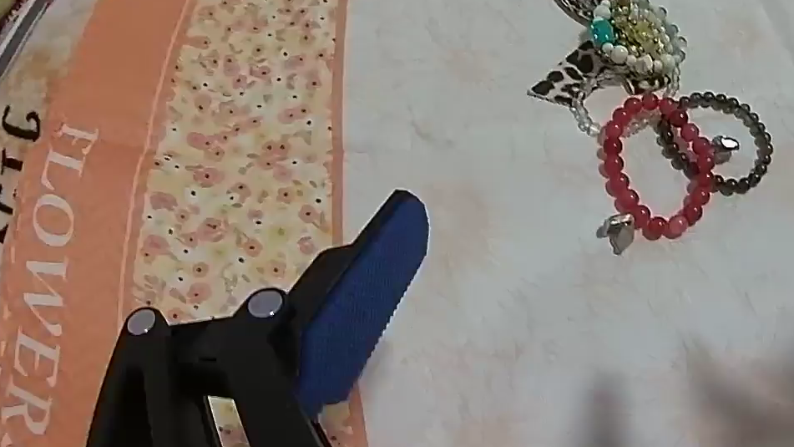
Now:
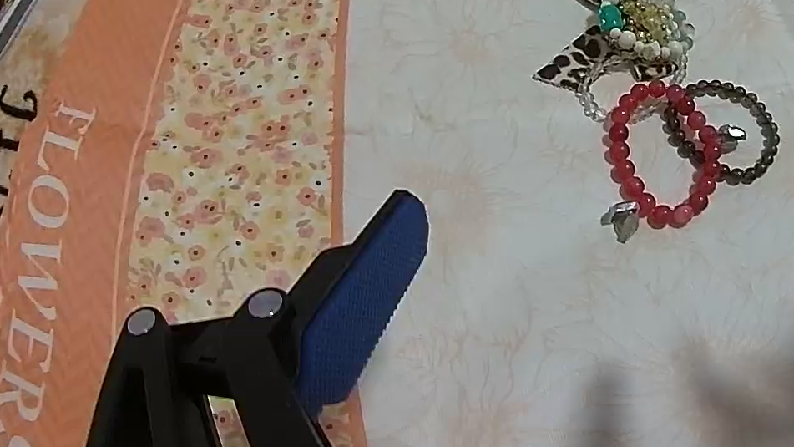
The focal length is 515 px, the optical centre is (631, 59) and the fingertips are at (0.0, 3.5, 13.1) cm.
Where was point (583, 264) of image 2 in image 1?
[582, 277]
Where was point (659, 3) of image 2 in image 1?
[651, 17]
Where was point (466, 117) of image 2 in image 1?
[464, 133]
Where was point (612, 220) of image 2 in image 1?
[608, 232]
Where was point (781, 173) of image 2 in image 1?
[776, 183]
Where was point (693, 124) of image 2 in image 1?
[686, 136]
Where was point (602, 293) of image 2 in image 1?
[601, 305]
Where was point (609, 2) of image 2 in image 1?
[601, 18]
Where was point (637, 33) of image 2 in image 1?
[629, 47]
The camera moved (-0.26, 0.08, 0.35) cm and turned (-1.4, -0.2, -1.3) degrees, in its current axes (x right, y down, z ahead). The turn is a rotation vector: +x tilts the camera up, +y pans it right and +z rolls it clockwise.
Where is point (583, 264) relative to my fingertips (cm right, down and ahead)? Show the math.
Same point in image 1: (582, 277)
Lens distortion: small
Without the rotation = (582, 277) rotated by (1.4, 0.2, 1.3) degrees = (580, 261)
Shift in x = 580 - 583 = -3 px, too small to triangulate
Depth by eye ≈ 21.0 cm
Right of the camera ≈ -2.1 cm
Down from the camera ≈ 8.9 cm
Offset = (right, down, depth) - fingertips = (-2.1, 8.9, 21.0) - (0.0, 3.5, 13.1) = (-2.1, 5.4, 7.9) cm
Between the fingers? no
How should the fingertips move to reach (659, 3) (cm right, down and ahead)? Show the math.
Same point in image 1: (651, 17)
Lens distortion: small
Without the rotation = (651, 17) rotated by (1.4, 0.2, 1.3) degrees = (654, 5)
Shift in x = 654 - 659 = -5 px, too small to triangulate
Depth by eye ≈ 30.3 cm
Right of the camera = (x - centre x) * depth / focal length = (659 - 631) * 30.3 / 515 = 1.6 cm
Down from the camera = (y - centre y) * depth / focal length = (3 - 59) * 30.3 / 515 = -3.3 cm
Offset = (right, down, depth) - fingertips = (1.6, -3.3, 30.3) - (0.0, 3.5, 13.1) = (1.6, -6.8, 17.2) cm
Between the fingers? no
